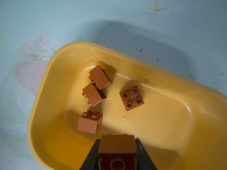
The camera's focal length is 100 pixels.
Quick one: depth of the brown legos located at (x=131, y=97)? approx. 0.160 m
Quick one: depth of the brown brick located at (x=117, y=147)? approx. 0.072 m
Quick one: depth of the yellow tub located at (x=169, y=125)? approx. 0.171 m
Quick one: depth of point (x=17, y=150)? approx. 0.206 m
